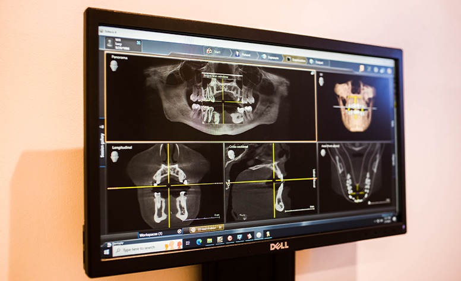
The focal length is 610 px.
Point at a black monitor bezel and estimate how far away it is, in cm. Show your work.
Pixel: (218, 34)
Opposite edges: (85, 141), (401, 139)
Span in the image = sqrt((401 - 85)^2 + (141 - 139)^2) = 316 px
Physical span: about 41.9 cm
Depth = focal length * physical span / span in the image = 610 * 41.9 / 316 = 80.9 cm
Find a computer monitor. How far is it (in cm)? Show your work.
Pixel: (233, 141)
Opposite edges: (85, 141), (401, 141)
Span in the image = 401 - 85 = 316 px
Physical span: about 44.1 cm
Depth = focal length * physical span / span in the image = 610 * 44.1 / 316 = 85.1 cm
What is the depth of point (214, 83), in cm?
84.2
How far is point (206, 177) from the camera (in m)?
0.833
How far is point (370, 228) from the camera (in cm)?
95.2
